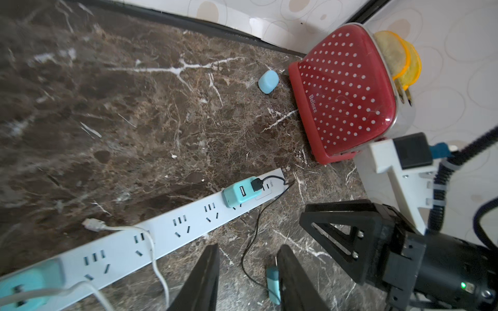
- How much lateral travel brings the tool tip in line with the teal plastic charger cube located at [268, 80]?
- 2.0 inches to the right
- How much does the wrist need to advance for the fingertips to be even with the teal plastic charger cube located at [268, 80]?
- 14.7 inches
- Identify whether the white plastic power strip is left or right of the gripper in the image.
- left
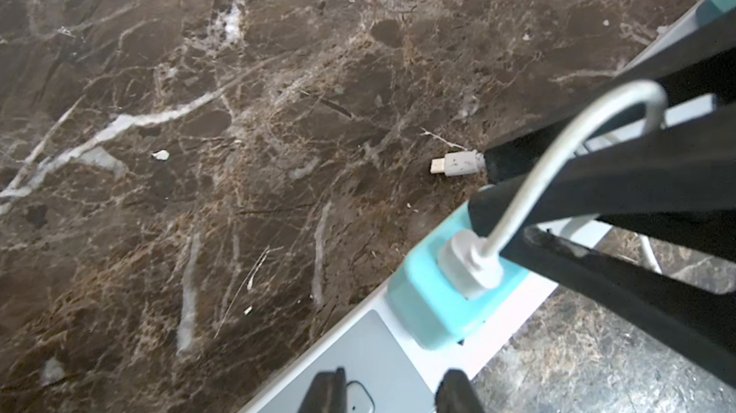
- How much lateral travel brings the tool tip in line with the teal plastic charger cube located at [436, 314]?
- 0.5 inches to the right
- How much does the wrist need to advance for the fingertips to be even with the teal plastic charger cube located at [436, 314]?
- 1.1 inches
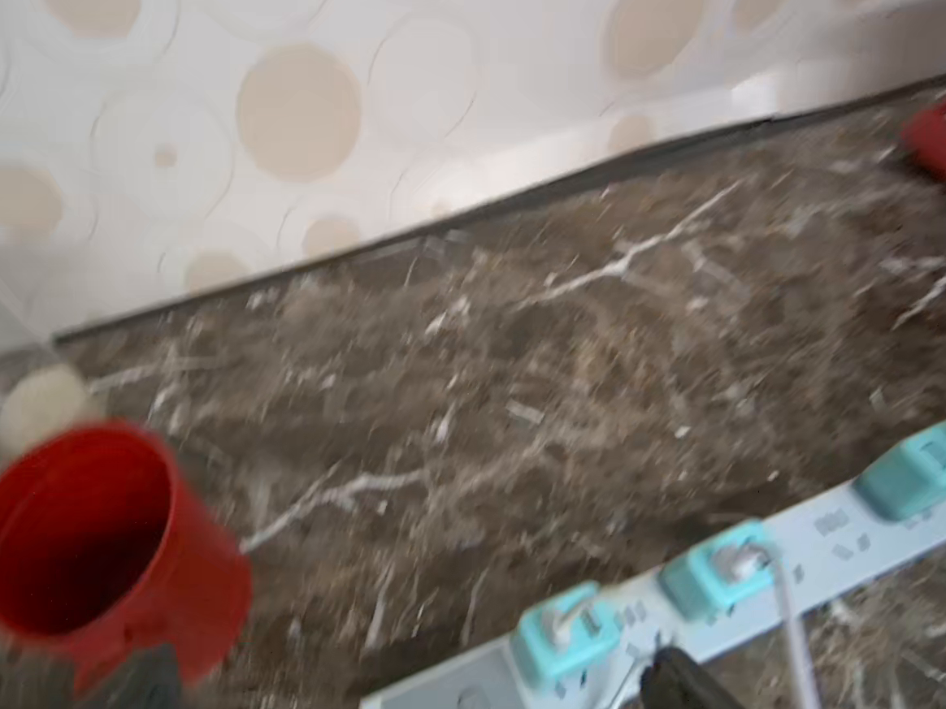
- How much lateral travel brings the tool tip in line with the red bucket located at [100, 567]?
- 6.8 inches to the left
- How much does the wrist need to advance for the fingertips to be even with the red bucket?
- 6.6 inches
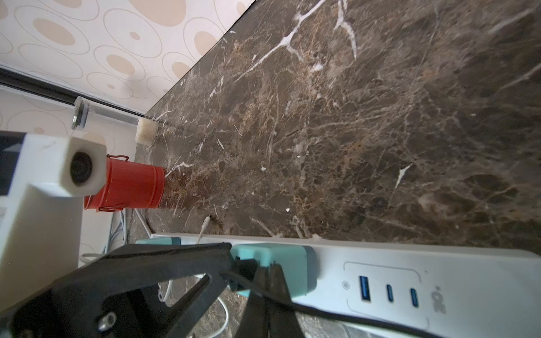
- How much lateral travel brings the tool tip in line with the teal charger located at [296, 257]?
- 0.6 inches to the right
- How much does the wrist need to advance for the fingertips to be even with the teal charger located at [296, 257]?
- 0.8 inches
